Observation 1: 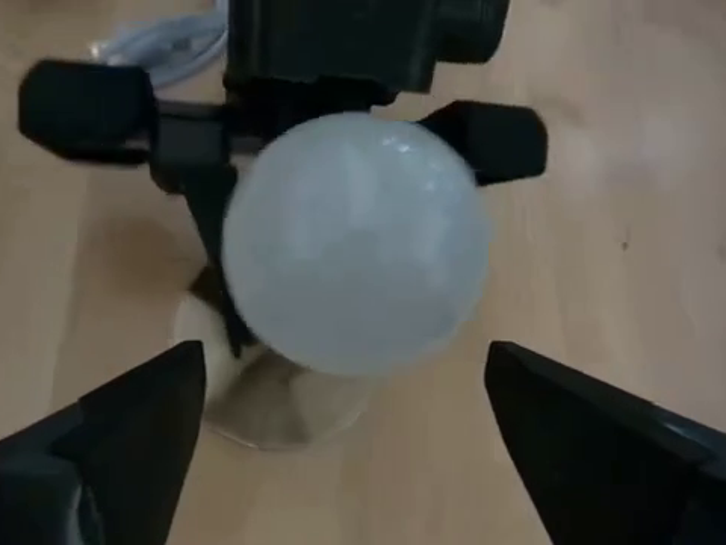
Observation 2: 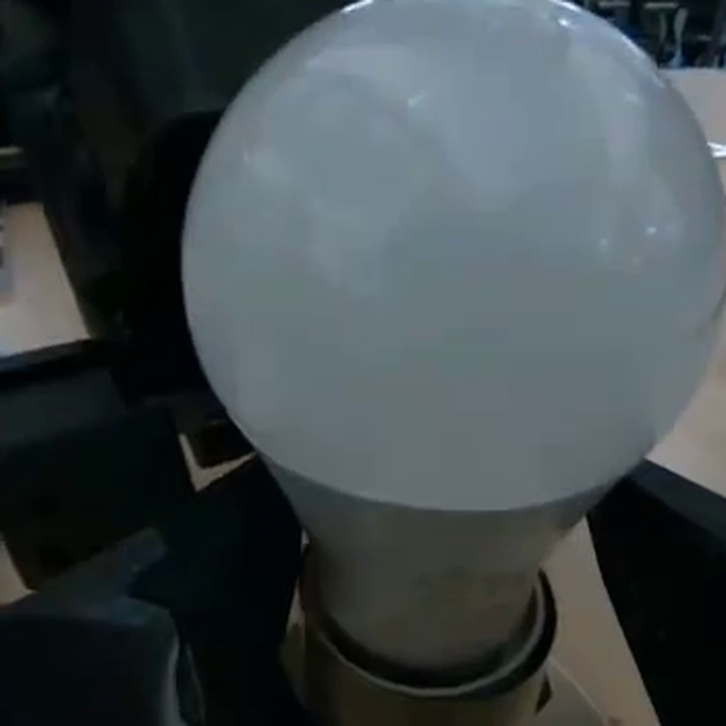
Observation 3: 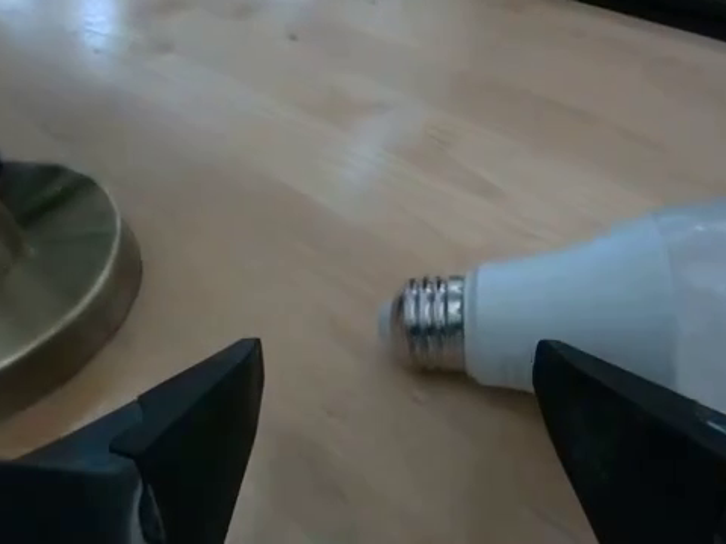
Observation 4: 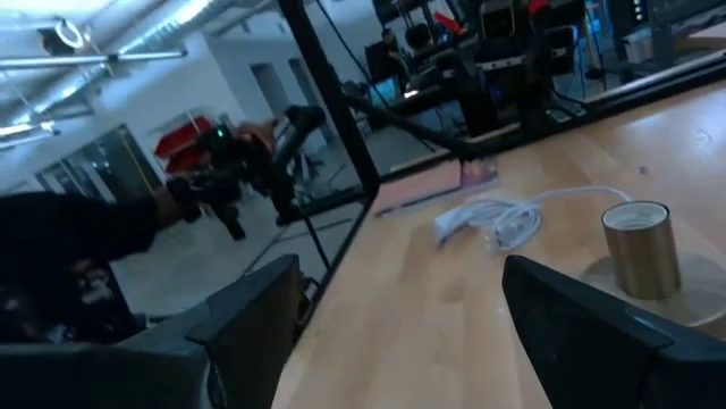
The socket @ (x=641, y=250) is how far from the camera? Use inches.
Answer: 10.1 in
